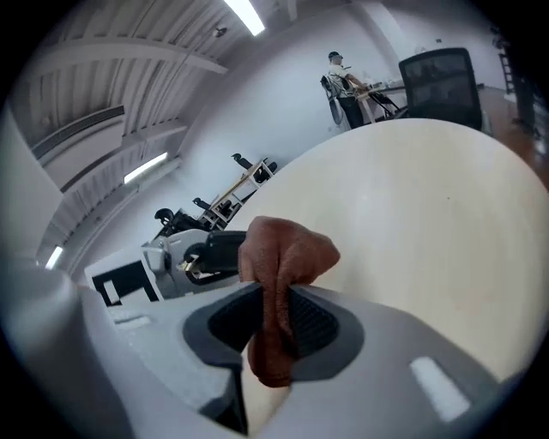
Distance of the cloth near [286, 248] relative to point [343, 285], in meters? Reply in plain English.
Estimated: 0.13 meters.
How much extra distance from the camera does point [343, 285] have compared with the cloth near [286, 248], in meters? Reply in plain English.
by 0.06 meters
How far does the camera sit from point [238, 227], in meters? Reply in plain English.
I'd estimate 0.56 meters.
Work out how far point [234, 177] is from the camera's viewpoint. Answer in meters. Reply in plain English.
3.60 meters, roughly.
